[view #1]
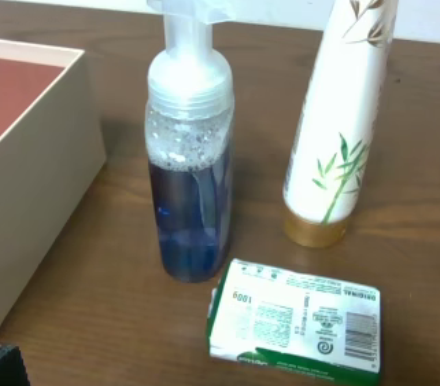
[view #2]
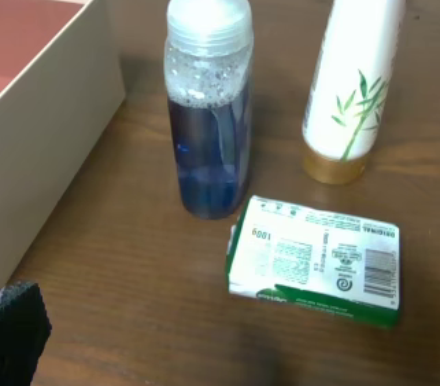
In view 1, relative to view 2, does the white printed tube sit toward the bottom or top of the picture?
bottom

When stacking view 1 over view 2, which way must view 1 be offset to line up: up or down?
up

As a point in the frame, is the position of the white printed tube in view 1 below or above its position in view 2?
below

